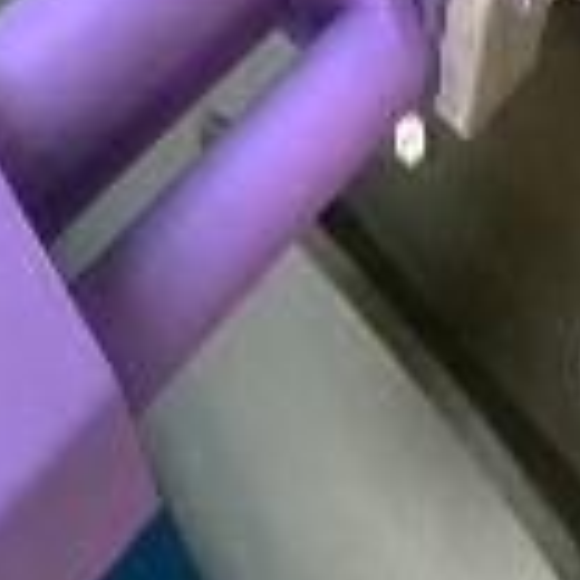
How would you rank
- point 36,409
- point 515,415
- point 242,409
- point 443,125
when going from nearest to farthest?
point 36,409 → point 515,415 → point 443,125 → point 242,409

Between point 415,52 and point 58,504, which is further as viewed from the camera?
point 415,52

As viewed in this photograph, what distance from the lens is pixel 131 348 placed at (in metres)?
0.114

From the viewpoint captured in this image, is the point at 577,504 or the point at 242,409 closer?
the point at 577,504

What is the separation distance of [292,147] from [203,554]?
192mm

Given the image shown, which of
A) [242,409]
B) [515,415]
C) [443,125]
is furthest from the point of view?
[242,409]

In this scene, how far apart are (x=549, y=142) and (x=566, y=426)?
0.060m

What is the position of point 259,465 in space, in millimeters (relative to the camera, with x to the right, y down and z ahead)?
(-10, 42, 290)

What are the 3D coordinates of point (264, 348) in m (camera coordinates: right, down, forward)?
(-0.008, 0.014, 0.292)

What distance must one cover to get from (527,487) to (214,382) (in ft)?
0.435

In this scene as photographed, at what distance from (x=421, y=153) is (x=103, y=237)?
125 mm

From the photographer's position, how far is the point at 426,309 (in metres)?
0.259

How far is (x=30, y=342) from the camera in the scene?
0.097 meters

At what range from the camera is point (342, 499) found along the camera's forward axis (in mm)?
277

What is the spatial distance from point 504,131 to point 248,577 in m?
0.133

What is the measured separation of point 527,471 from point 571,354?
0.056 meters

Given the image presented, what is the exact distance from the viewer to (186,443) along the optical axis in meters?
0.302

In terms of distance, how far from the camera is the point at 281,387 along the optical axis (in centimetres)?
28.8

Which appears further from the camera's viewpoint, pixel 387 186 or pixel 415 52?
pixel 387 186

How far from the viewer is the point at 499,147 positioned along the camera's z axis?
0.837 ft

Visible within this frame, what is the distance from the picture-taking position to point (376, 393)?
0.275 metres

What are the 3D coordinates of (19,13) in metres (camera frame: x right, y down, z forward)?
(-0.033, -0.025, 0.105)

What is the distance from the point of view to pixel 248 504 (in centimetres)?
29.1
